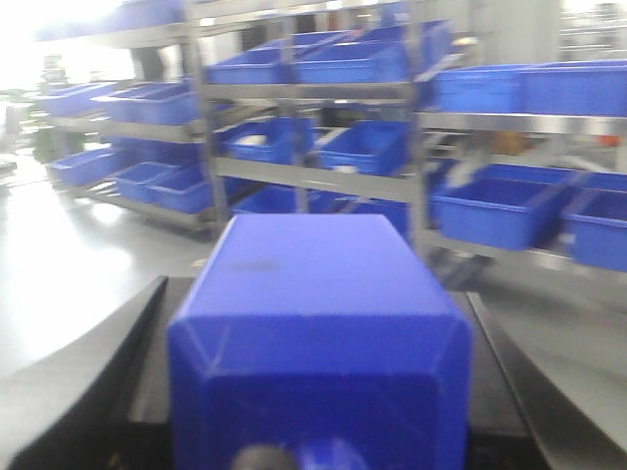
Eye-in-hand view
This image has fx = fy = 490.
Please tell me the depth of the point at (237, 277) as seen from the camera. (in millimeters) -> The camera sees the point at (237, 277) at a depth of 87 millimeters.
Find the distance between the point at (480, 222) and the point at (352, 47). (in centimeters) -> The actual distance between the point at (480, 222) and the point at (352, 47) is close to 96.9 centimeters.
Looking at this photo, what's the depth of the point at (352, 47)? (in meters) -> From the lens, the point at (352, 47) is about 2.175 meters away.
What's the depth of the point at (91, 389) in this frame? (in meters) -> The range from the camera to the point at (91, 389) is 0.072 meters.
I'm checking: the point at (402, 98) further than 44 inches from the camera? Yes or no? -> yes
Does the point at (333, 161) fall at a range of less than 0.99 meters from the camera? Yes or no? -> no
